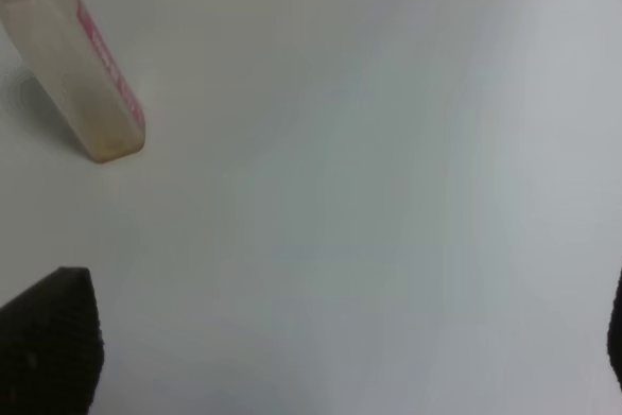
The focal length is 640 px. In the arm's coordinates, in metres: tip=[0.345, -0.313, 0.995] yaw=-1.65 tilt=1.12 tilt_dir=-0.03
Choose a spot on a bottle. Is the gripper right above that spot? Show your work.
Bottle: pixel (48, 22)
Where the gripper would land: below the image
Offset right in the image ≈ -0.158 m
Offset up in the image ≈ 0.225 m
Image right, in the arm's axes = (cos(yaw), sin(yaw)) = (cos(-1.65), sin(-1.65)) = (-0.079, -0.997)
Image up, in the arm's axes = (-sin(yaw), cos(yaw)) = (0.997, -0.079)
Move = offset right × image right + offset up × image up = -0.158 × (-0.079, -0.997) + 0.225 × (0.997, -0.079) = (0.237, 0.140) m
Goal = tip + move = (0.345, -0.313) + (0.237, 0.140) = (0.582, -0.173) m
Length of the move = √(0.237² + 0.140²) = 0.275 m
Lined up (within 0.02 m)? 0.275 ≥ 0.02, so no
